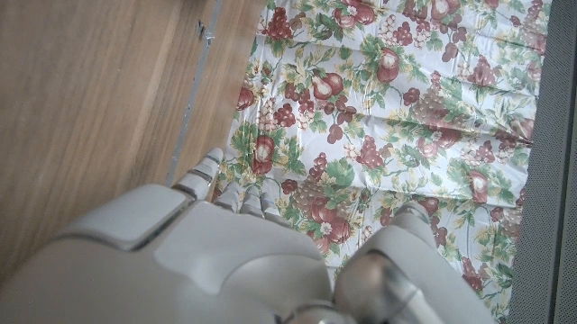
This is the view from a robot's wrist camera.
Please compare pixel column 350, row 56 and pixel column 113, row 121 and say which is nearer to the camera.

pixel column 113, row 121

What's the depth of pixel column 83, row 177 in this frame, in cm? Just the number.

13.4

farther from camera: pixel column 105, row 108 or pixel column 325, row 183?

pixel column 325, row 183

